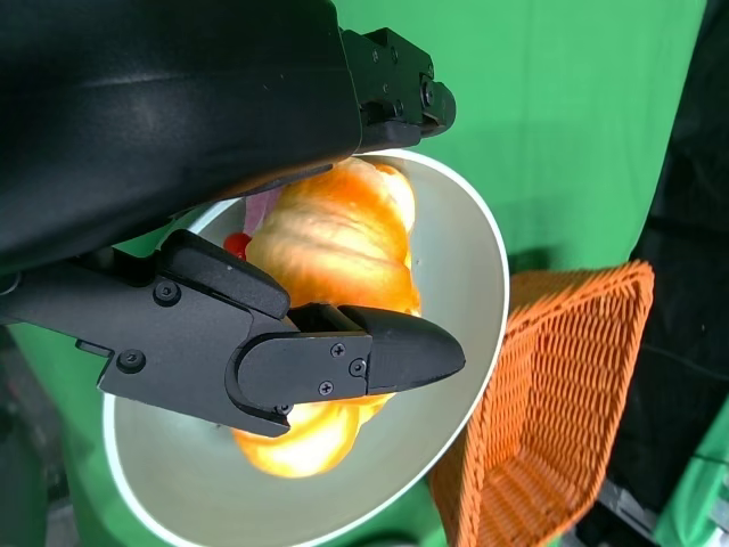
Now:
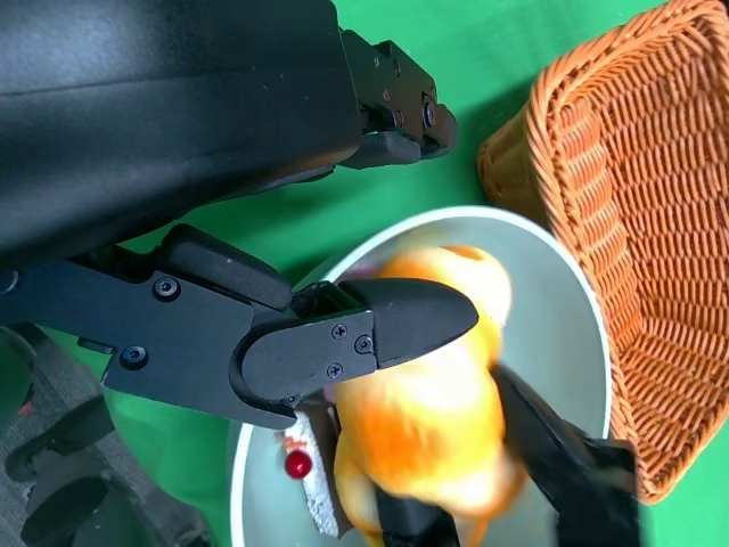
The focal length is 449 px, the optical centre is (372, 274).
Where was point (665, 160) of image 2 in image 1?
[577, 349]
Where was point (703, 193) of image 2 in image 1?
[593, 383]
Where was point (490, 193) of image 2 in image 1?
hidden
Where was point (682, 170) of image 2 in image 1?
[586, 361]
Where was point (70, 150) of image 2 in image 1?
on the gripper
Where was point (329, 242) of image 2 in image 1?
hidden
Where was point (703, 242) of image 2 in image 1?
[580, 414]
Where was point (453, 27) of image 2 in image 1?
hidden
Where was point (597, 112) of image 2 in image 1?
hidden
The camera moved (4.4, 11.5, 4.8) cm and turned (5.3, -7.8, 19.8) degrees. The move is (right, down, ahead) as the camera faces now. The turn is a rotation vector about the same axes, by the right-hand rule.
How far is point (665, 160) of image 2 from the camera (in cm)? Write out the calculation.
Same point in image 1: (577, 349)
Lens distortion: small
With the camera's turn undone = (577, 349) rotated by (-5.3, 7.8, -19.8) degrees = (681, 307)
Parallax in y = 307 - 160 = 147 px
Pixels from centre = 307 - 274 = 33 px
Depth = (focal length * move down - pixels from centre * move ahead) / parallax = (449 * 11.5 - 33 * 4.8) / 147 = (5163.5 - 158.4) / 147 = 5005.1 / 147 = 34.0 cm
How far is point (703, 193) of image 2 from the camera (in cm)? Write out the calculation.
Same point in image 1: (593, 383)
Lens distortion: small
With the camera's turn undone = (593, 383) rotated by (-5.3, 7.8, -19.8) degrees = (715, 336)
Parallax in y = 336 - 193 = 143 px
Pixels from centre = 336 - 274 = 62 px
Depth = (focal length * move down - pixels from centre * move ahead) / parallax = (449 * 11.5 - 62 * 4.8) / 143 = (5163.5 - 297.6) / 143 = 4865.9 / 143 = 34.0 cm
